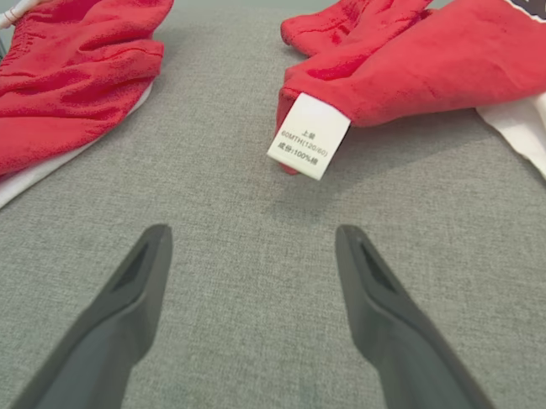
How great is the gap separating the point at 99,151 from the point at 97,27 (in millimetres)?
76

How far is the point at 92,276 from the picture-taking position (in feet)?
0.565

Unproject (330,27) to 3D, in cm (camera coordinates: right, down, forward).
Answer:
(4.0, -12.4, 29.7)

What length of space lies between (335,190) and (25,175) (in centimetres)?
15.8

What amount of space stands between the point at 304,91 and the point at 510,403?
14.4cm

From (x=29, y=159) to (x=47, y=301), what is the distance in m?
0.079

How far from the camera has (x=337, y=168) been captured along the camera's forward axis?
0.216 m

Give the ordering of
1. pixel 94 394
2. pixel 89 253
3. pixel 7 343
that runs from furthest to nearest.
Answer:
pixel 89 253 > pixel 7 343 > pixel 94 394

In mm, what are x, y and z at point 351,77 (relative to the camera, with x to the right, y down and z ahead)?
(36, -59, 198)

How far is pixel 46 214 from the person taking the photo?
195 millimetres

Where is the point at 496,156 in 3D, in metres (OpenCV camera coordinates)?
(0.116, -0.025, 0.223)

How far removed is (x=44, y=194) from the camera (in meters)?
0.204

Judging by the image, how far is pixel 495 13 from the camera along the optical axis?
0.724 feet

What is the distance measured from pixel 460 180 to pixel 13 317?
0.698 feet

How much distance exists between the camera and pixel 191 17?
0.363 metres

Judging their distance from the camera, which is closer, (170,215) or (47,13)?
(170,215)

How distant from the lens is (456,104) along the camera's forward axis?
214mm

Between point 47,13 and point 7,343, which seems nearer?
point 7,343

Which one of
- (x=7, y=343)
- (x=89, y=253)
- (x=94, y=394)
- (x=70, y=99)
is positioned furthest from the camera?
(x=70, y=99)

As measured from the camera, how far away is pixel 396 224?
0.627ft

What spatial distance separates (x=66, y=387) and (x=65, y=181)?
6.74 inches

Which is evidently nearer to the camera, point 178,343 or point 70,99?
point 178,343

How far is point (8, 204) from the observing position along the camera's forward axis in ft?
0.654
